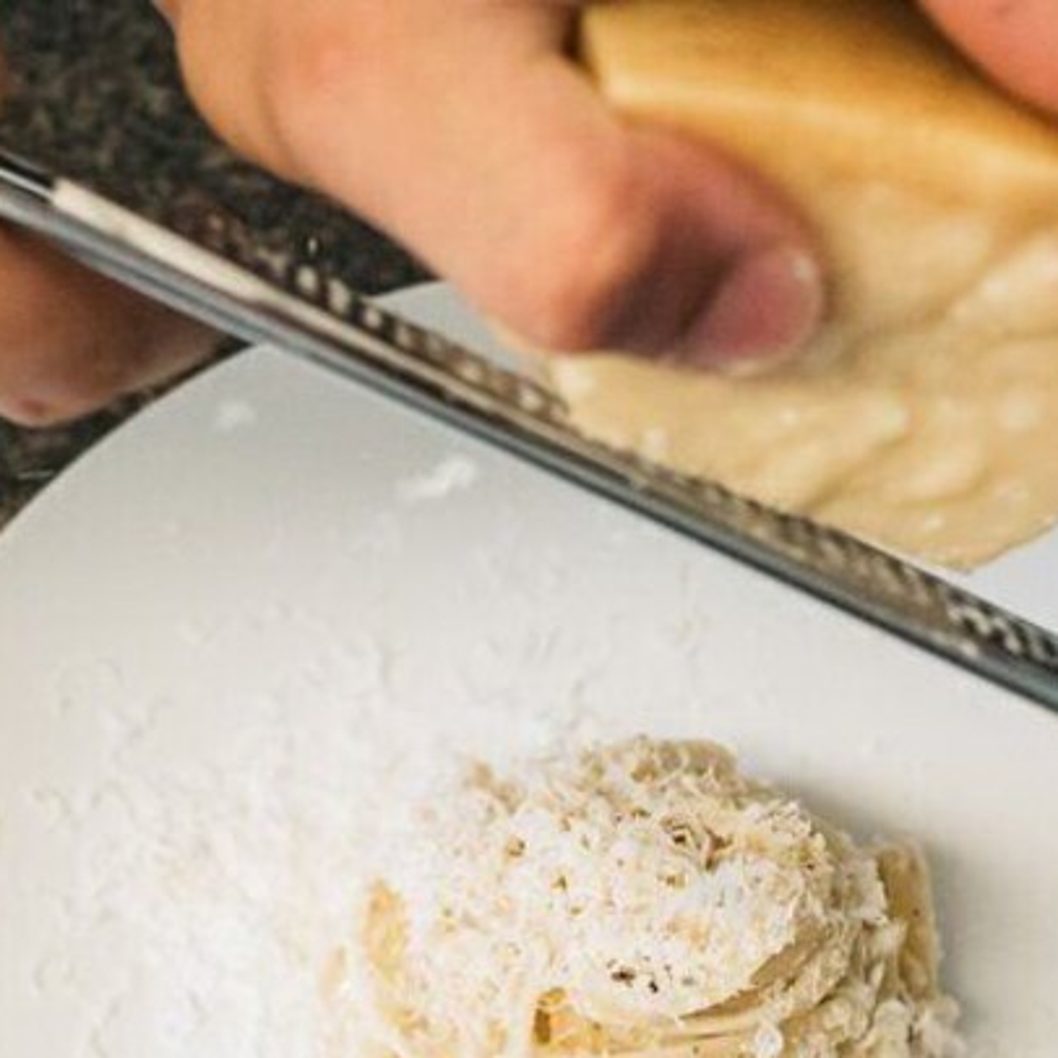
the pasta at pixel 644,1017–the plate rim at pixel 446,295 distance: 4.9 inches.
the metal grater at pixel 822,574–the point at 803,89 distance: 2.4 inches.
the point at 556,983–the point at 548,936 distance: 0.3 inches.
